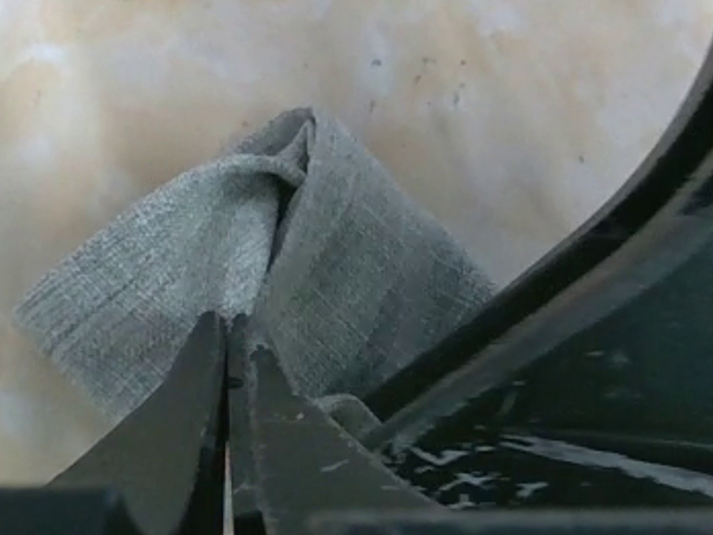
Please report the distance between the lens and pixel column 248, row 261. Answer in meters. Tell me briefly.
About 0.17 m.
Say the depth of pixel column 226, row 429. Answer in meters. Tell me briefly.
Somewhere near 0.10 m.
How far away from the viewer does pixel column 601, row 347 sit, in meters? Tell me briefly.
Maybe 0.13 m.
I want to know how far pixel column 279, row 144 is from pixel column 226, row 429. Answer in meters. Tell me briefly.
About 0.10 m apart.
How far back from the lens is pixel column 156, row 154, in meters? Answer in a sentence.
It's roughly 0.19 m from the lens.
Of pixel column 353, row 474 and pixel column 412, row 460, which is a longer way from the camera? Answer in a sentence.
Pixel column 412, row 460 sits farther back.
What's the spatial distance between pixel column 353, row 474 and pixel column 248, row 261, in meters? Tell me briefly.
Best guess: 0.09 m.
